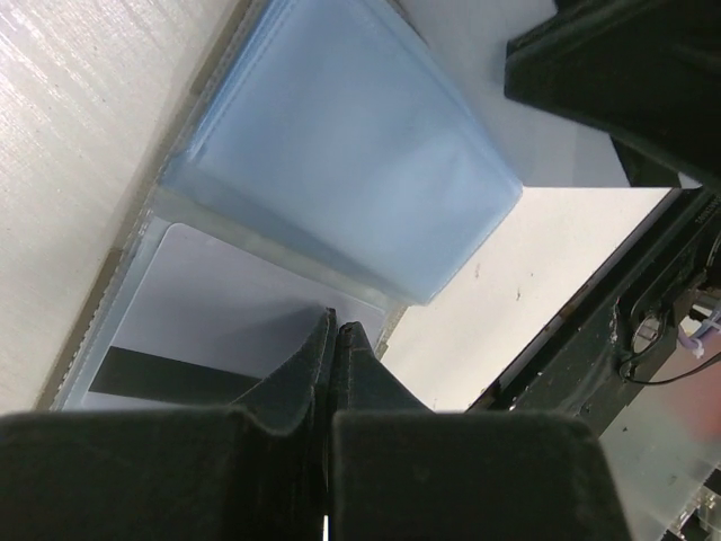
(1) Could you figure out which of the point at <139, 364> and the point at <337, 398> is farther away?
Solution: point at <139, 364>
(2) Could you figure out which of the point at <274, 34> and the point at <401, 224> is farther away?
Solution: point at <401, 224>
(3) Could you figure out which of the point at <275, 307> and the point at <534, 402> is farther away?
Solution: point at <534, 402>
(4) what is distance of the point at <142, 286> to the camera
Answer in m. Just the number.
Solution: 0.116
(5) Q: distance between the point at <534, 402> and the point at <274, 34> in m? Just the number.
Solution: 0.245
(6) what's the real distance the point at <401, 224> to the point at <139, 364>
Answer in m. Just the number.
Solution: 0.087
